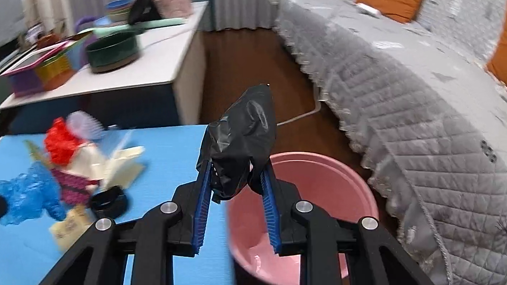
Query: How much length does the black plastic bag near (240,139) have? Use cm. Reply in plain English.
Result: Around 7.2 centimetres long.
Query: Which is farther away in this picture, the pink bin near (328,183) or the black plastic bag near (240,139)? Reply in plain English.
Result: The more distant is the pink bin.
